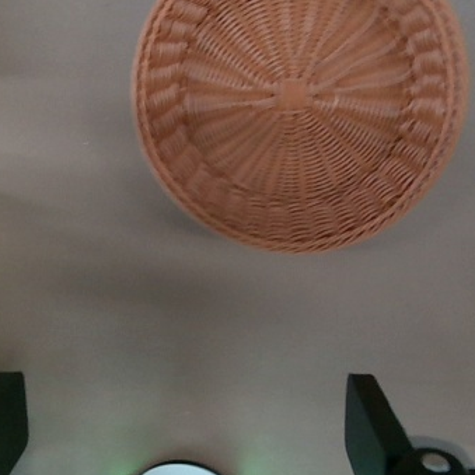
[request] I'd like to know the vertical offset, gripper frame, from my fingers' line to the basket at <300, 67>.
(1) up by 12.4 centimetres
(2) down by 12.4 centimetres
[reply] (1) up by 12.4 centimetres
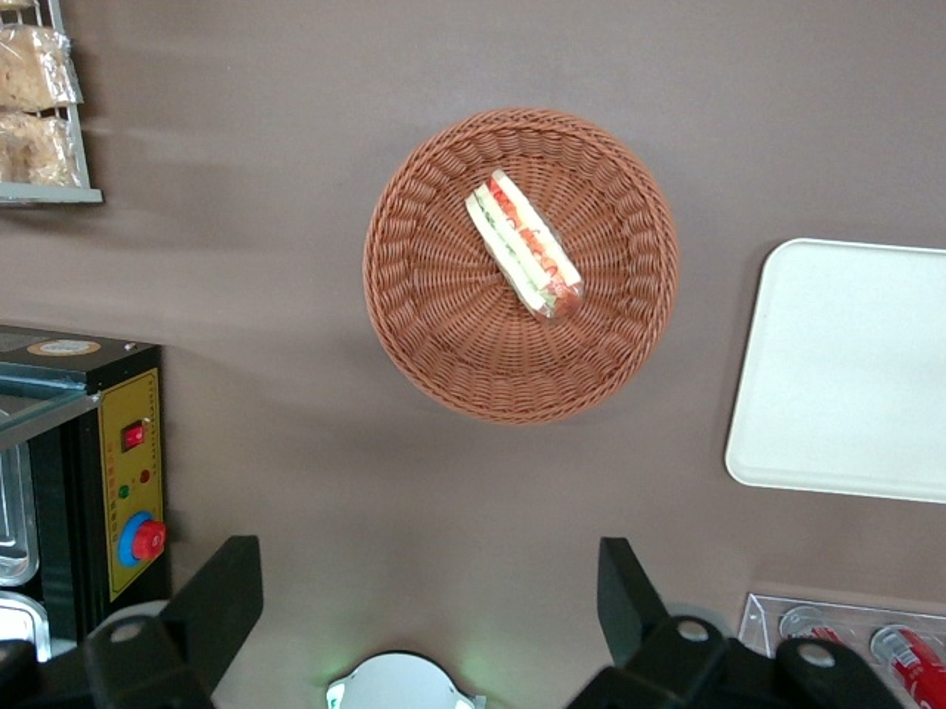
[request] I'd like to know the vertical offset, gripper frame, from my fingers' line to the basket at <454, 328>.
[reply] up by 1.5 centimetres
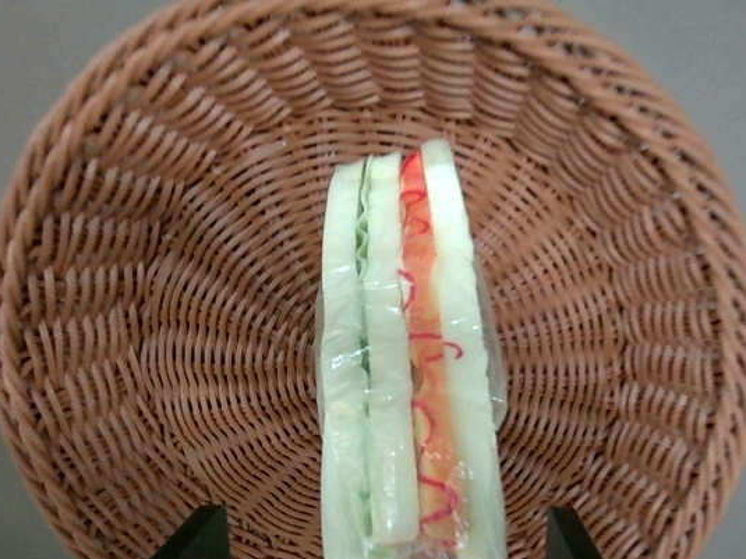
[request] I'd like to know the vertical offset, gripper frame, from my fingers' line to the basket at <154, 275>.
(1) down by 6.8 centimetres
(2) up by 6.8 centimetres
[reply] (2) up by 6.8 centimetres
